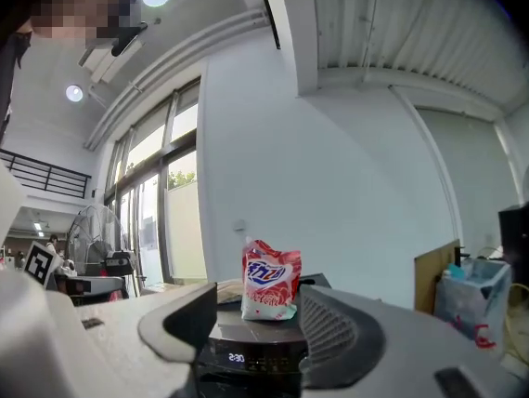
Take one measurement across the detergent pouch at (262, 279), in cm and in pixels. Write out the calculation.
True size ≈ 17.5 cm
Edges: (243, 279), (298, 281)
Size in pixels = √((298 − 243)² + (281 − 279)²) = 55 px
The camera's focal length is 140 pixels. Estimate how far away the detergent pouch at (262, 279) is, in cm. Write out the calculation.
Distance = focal length × true size ÷ size in pixels = 140 × 17.5 ÷ 55 = 44.5 cm
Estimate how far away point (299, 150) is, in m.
1.118
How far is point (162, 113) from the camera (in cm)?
224.3
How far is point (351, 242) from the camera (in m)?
0.962
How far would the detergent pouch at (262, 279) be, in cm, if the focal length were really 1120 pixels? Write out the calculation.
Distance = focal length × true size ÷ size in pixels = 1120 × 17.5 ÷ 55 = 356.4 cm
